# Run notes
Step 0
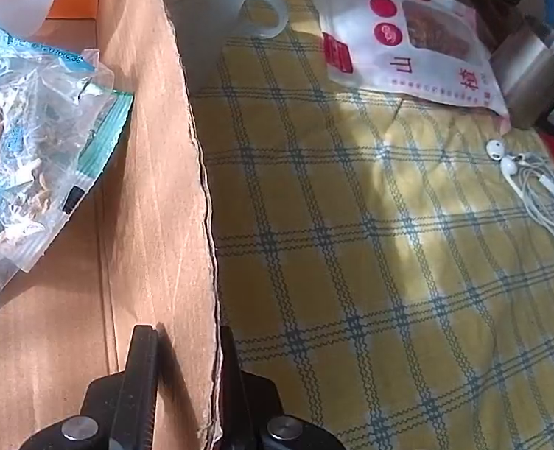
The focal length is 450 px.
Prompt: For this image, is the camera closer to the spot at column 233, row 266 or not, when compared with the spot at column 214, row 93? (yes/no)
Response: Yes

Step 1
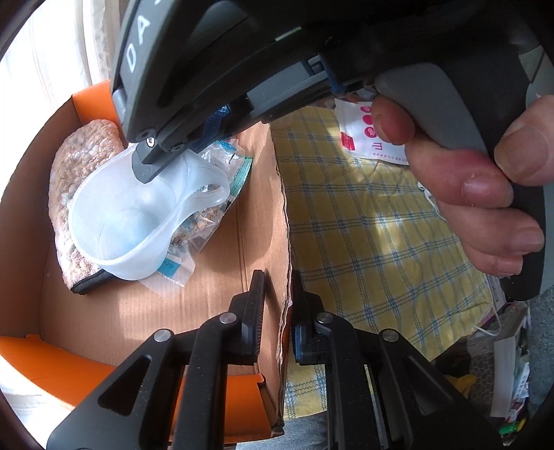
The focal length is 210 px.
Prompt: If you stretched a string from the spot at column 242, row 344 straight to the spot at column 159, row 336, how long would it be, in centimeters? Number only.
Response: 3.5

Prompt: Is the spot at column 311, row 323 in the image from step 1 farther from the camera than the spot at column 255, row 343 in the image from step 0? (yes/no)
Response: No

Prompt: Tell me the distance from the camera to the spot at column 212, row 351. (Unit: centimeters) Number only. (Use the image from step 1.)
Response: 6.1

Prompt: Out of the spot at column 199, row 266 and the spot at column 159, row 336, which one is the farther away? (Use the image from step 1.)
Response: spot at column 199, row 266

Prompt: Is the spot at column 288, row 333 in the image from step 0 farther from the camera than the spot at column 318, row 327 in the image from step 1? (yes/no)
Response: Yes

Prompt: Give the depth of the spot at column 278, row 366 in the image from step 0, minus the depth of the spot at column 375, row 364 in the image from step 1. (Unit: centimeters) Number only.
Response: 16.8

